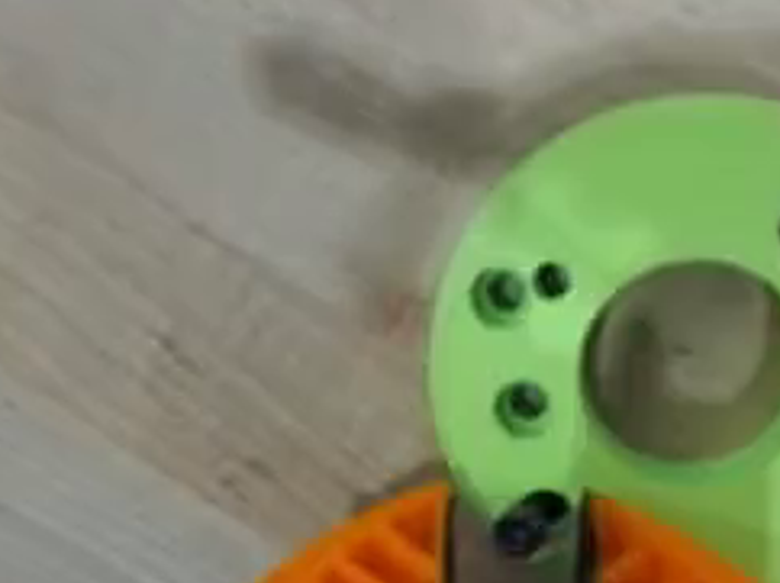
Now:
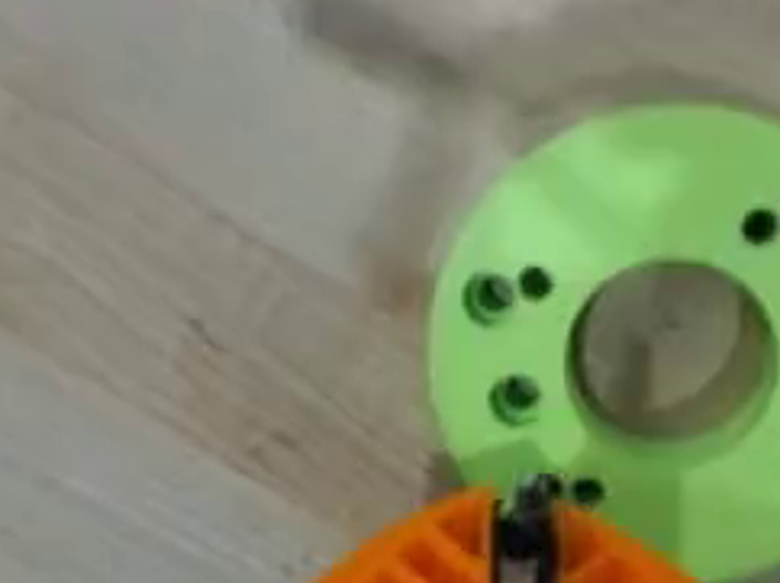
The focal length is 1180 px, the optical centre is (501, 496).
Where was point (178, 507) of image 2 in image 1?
[144, 539]
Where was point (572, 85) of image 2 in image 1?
[580, 93]
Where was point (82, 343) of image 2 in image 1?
[44, 359]
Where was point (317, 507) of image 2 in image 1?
[294, 542]
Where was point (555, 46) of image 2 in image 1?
[564, 51]
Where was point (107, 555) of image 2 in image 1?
out of view
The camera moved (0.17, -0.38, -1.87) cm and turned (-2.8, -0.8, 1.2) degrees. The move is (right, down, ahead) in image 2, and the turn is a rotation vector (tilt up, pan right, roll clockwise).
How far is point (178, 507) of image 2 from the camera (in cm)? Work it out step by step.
Match in image 1: (144, 539)
Lens distortion: small
Corrected for the turn = (144, 539) rotated by (2.8, 0.8, -1.2) degrees = (163, 489)
Disparity in y = 489 - 507 = -18 px
Pixels from centre = 489 - 496 = -7 px
Depth = (focal length × move down - pixels from centre × move ahead) / disparity = (1180 × (-0.38) - (-7) × (-1.87)) / (-18) = (-448.4 - 13.09) / (-18) = -461.49 / (-18) = 25.6 cm
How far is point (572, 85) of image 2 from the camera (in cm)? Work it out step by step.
Match in image 1: (580, 93)
Lens distortion: small
Corrected for the turn = (580, 93) rotated by (2.8, 0.8, -1.2) degrees = (589, 25)
Disparity in y = 25 - 85 = -60 px
Pixels from centre = 25 - 496 = -471 px
Depth = (focal length × move down - pixels from centre × move ahead) / disparity = (1180 × (-0.38) - (-471) × (-1.87)) / (-60) = (-448.4 - 880.77) / (-60) = -1329.17 / (-60) = 22.2 cm
